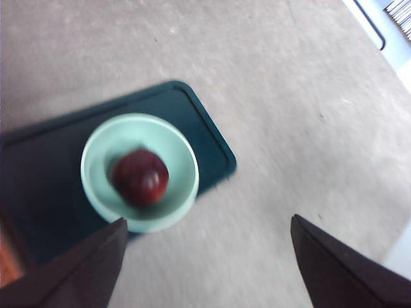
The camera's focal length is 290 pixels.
the plum at pixel (x=141, y=178) offset left or right (meters; count right as positive): -0.072
